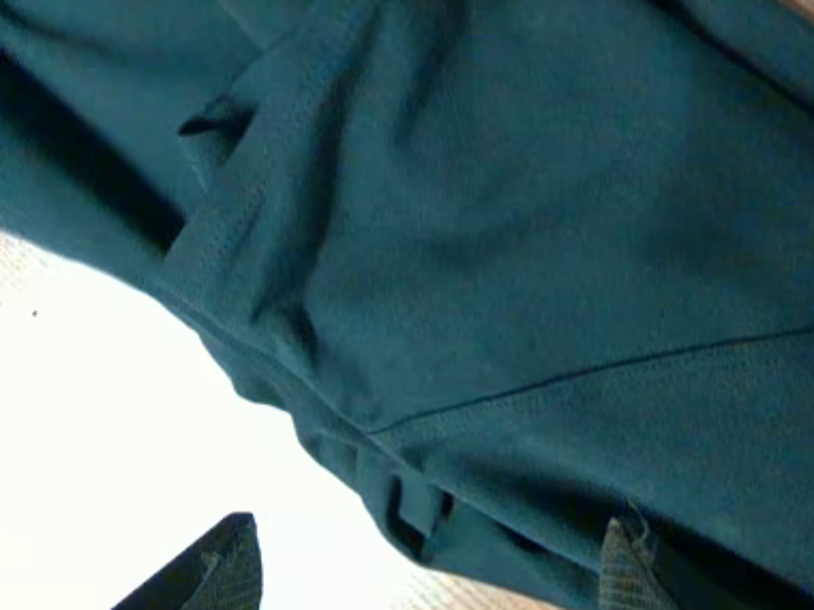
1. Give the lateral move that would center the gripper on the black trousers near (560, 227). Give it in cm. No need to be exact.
right: 3cm
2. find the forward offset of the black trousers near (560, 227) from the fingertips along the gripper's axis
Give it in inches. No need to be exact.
4in
